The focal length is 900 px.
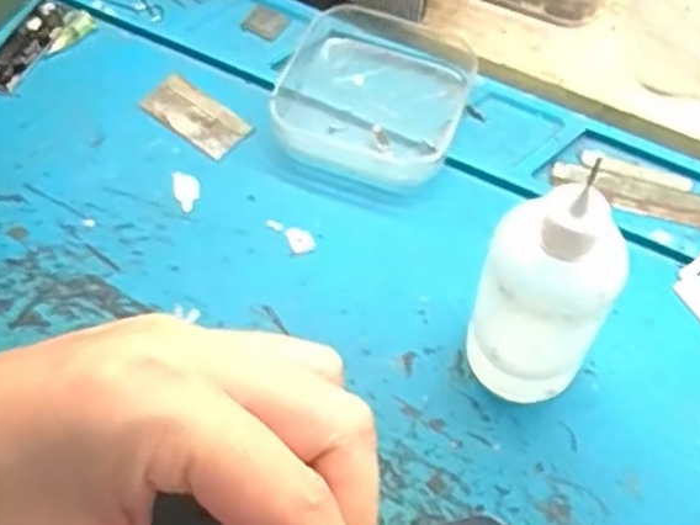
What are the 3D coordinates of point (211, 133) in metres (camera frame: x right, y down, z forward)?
(-0.048, -0.045, 0.316)

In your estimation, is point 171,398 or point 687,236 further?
point 687,236

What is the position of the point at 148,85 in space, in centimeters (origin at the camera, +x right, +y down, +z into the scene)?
(-7.3, -6.4, 32.9)

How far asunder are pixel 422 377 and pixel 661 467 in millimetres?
74

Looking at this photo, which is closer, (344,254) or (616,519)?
(616,519)

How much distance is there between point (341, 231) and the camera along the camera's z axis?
300 mm

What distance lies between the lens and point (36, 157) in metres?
0.31

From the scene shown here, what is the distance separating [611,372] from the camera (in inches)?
10.74

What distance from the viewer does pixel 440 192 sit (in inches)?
12.00

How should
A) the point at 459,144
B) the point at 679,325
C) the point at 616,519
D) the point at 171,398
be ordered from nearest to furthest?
the point at 171,398 → the point at 616,519 → the point at 679,325 → the point at 459,144

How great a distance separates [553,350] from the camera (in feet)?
0.82

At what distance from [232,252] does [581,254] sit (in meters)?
0.12

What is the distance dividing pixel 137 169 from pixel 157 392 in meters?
0.14

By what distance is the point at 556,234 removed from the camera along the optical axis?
21.3cm

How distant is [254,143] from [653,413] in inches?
6.28

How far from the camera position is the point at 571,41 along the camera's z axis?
1.159 feet

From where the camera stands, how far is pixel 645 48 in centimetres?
34.7

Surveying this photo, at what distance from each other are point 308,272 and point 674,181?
5.19 inches

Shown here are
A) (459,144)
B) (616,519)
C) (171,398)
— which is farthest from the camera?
(459,144)

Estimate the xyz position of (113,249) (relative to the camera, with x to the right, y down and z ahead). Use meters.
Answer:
(-0.076, -0.004, 0.293)

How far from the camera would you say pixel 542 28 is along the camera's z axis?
357mm

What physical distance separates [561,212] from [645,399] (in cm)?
8.9

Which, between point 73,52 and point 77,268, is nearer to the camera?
point 77,268
